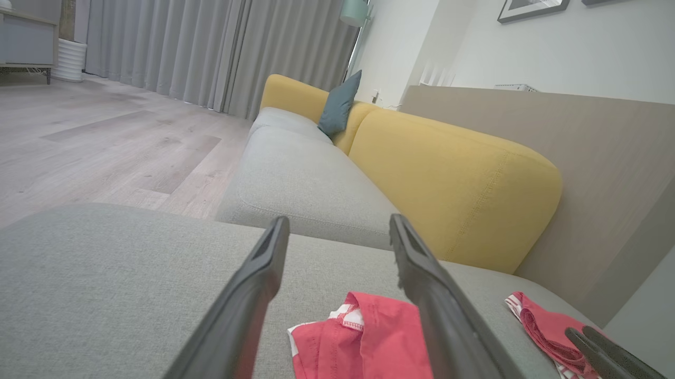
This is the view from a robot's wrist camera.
Is the yellow backrest at (x=453, y=185) nearer the camera than the garment at (x=369, y=337) is? Return a boolean.
False

How far is the garment at (x=369, y=337) from the yellow backrest at (x=453, y=185) (inches)? No need to be exact.
24 inches.

Need to know the nearer one: the point at (x=355, y=324) or the point at (x=268, y=85).
The point at (x=355, y=324).

If you measured straight from the point at (x=268, y=85) to the point at (x=288, y=116) with a ruler, what would you get (inches)? No need to be exact.
30 inches.

Which is at less depth: the point at (x=288, y=116) or the point at (x=582, y=150)?
The point at (x=582, y=150).

Is the point at (x=604, y=151) set back farther from the camera than the point at (x=307, y=319)? Return a boolean.
True

